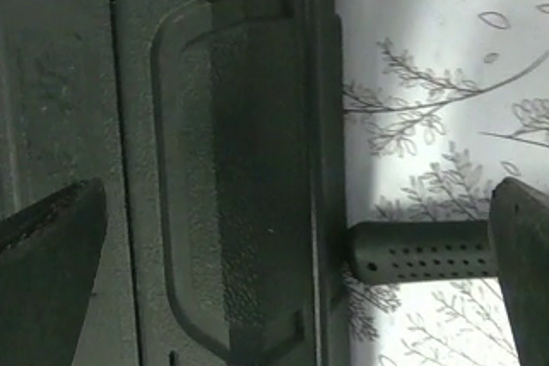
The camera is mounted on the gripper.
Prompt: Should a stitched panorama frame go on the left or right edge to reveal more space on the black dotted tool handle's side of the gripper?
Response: right

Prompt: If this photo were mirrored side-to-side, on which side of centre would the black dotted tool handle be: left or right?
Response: left

